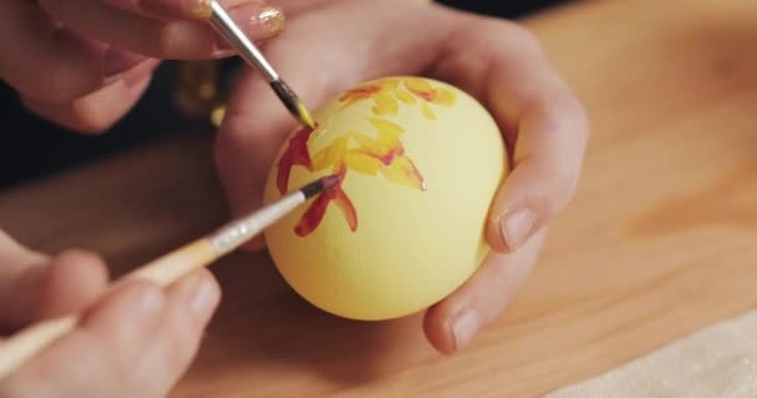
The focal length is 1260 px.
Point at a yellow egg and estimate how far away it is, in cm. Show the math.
Location: (389, 198)
Edges: (314, 302), (461, 91)
Size in the image = √((461 − 314)² + (302 − 91)²) = 257 px
Actual size ≈ 4.8 cm
Depth = focal length × actual size / size in the image = 1260 × 4.8 / 257 = 23.5 cm
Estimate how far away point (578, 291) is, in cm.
26.8
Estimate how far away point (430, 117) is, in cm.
24.1
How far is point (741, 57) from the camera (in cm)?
33.1
